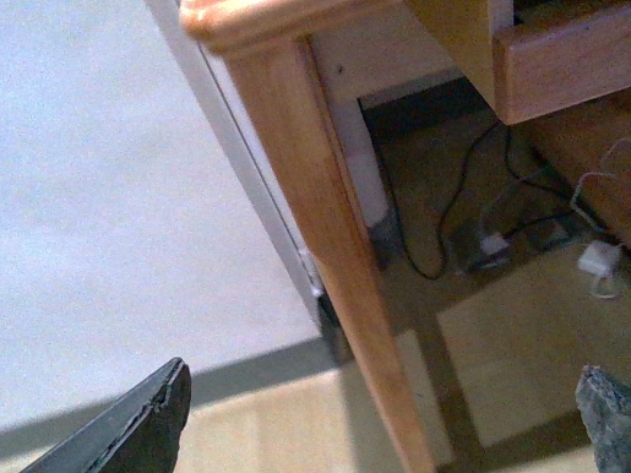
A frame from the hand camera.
If we only count the gripper's forward direction, how far is the desk leg at (276, 80) from the fingertips?
=> Roughly 18.4 centimeters.
Is the closest approach of the TCP's axis to the desk leg at (276, 80) within 2.4 centimeters?
=> No.
